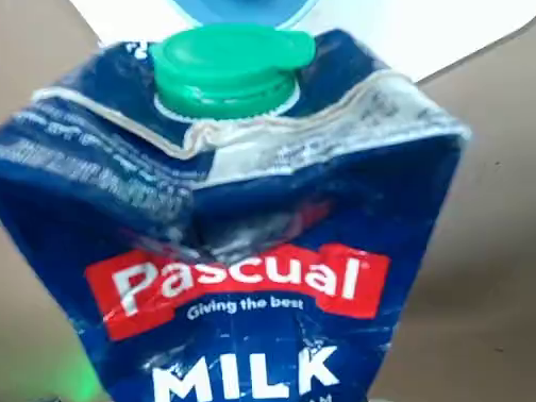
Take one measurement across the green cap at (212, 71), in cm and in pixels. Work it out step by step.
Actual span ≈ 3.0 cm
Endpoints: (153, 71), (298, 71)
Apparent span = 298 - 153 = 145 px
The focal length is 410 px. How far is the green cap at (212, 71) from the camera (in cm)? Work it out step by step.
Distance = focal length × actual span / apparent span = 410 × 3.0 / 145 = 8.5 cm
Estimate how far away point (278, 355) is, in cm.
8.3
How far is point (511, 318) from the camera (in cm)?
40.5
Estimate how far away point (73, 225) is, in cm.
6.3
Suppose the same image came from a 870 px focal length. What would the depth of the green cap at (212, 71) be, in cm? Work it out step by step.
Distance = focal length × actual span / apparent span = 870 × 3.0 / 145 = 18.0 cm
